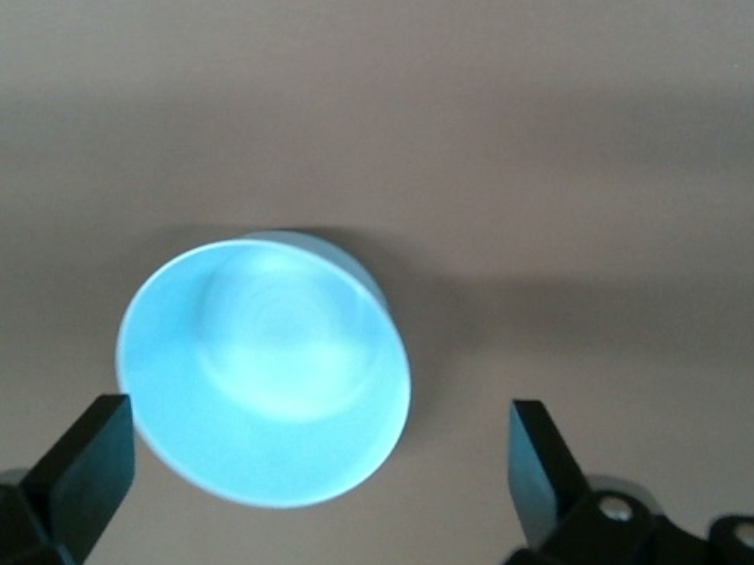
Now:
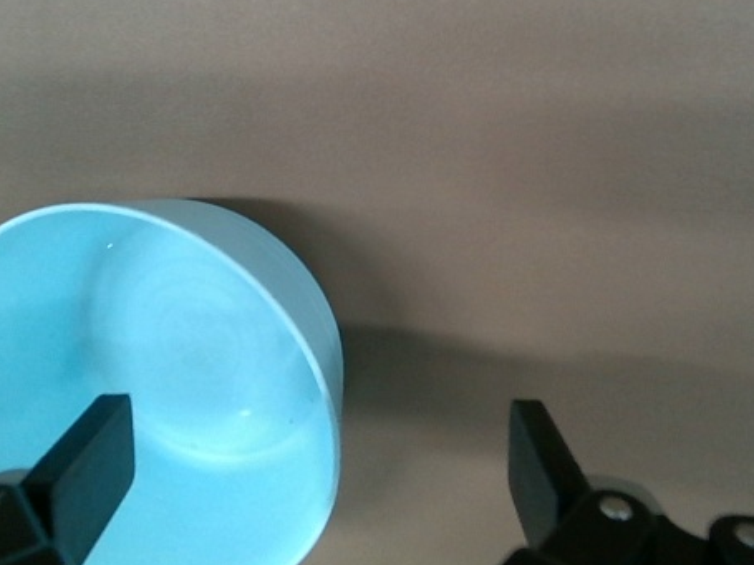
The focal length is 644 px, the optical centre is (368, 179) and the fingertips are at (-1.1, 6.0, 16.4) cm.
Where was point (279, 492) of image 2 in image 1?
[351, 430]
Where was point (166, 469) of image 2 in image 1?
[264, 424]
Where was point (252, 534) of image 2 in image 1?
[338, 458]
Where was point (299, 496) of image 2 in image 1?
[366, 431]
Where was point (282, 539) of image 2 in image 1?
[353, 464]
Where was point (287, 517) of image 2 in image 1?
[358, 448]
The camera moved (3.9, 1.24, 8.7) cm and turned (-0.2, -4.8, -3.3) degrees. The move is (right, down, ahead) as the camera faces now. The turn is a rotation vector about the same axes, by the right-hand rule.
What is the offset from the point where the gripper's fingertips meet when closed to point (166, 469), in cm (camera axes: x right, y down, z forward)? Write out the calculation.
Match in image 1: (264, 424)
Lens distortion: small
Corrected for the turn = (264, 424) rotated by (0.2, 4.8, 3.3) degrees = (305, 414)
Disparity in x = 305 − 166 = 139 px
Pixels from centre = 305 − 368 = -63 px
Depth = (focal length × move right − pixels from centre × move ahead) ÷ disparity = (644 × 3.9 − (-63) × 8.7) ÷ 139 = (2511.6 − (-548.1)) ÷ 139 = 3059.7 ÷ 139 = 22.0 cm
Right of the camera = (x − centre x) × depth ÷ focal length = (166 − 368) × 22.0 ÷ 644 = -6.9 cm
Down from the camera = (y − centre y) × depth ÷ focal length = (469 − 179) × 22.0 ÷ 644 = 9.9 cm
Offset = (right, down, depth) − fingertips = (-6.9, 9.9, 22.0) − (-1.1, 6.0, 16.4) = (-5.8, 3.9, 5.6) cm
Would the fingertips close on that exact spot? no
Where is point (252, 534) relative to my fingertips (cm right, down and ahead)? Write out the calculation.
Match in image 1: (338, 458)
Lens distortion: small
Corrected for the turn = (338, 458) rotated by (0.2, 4.8, 3.3) degrees = (376, 454)
Disparity in x = 376 − 252 = 124 px
Pixels from centre = 376 − 368 = 8 px
Depth = (focal length × move right − pixels from centre × move ahead) ÷ disparity = (644 × 3.9 − 8 × 8.7) ÷ 124 = (2511.6 − 69.6) ÷ 124 = 2442 ÷ 124 = 19.7 cm
Right of the camera = (x − centre x) × depth ÷ focal length = (252 − 368) × 19.7 ÷ 644 = -3.5 cm
Down from the camera = (y − centre y) × depth ÷ focal length = (534 − 179) × 19.7 ÷ 644 = 10.9 cm
Offset = (right, down, depth) − fingertips = (-3.5, 10.9, 19.7) − (-1.1, 6.0, 16.4) = (-2.4, 4.9, 3.3) cm
Would the fingertips close on that exact spot? no
